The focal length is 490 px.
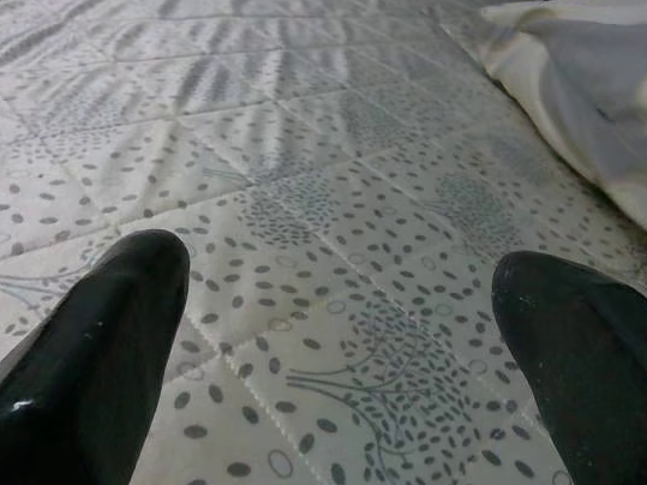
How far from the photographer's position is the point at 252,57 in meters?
0.504

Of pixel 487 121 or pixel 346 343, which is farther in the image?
pixel 487 121

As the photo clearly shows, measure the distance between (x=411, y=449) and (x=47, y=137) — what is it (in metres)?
0.293

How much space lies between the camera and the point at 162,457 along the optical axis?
185 mm

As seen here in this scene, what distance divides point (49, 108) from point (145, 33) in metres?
0.183

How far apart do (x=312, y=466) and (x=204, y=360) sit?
2.58 inches

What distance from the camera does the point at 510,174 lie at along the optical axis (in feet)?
1.478

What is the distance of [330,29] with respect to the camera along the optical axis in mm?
639

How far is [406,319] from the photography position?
27.1 cm

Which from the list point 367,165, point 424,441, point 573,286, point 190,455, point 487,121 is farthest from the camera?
point 487,121

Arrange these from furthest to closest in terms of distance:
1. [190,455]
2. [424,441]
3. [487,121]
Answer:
[487,121] > [424,441] > [190,455]

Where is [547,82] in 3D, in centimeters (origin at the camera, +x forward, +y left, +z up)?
(51.1, -23.5, 16.8)

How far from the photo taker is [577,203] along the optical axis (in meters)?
0.439

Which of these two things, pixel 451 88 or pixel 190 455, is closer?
pixel 190 455

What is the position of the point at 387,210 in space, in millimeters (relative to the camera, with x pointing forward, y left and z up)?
(348, -45, 23)

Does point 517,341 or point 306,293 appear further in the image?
point 306,293

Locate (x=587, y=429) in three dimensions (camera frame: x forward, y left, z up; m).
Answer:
(0.073, -0.039, -0.028)

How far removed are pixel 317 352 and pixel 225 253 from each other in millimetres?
79

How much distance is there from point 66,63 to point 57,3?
0.489 ft

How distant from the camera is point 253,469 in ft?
0.623

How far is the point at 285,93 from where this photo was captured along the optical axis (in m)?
0.455

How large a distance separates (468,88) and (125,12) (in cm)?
40.5

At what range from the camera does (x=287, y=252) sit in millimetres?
287
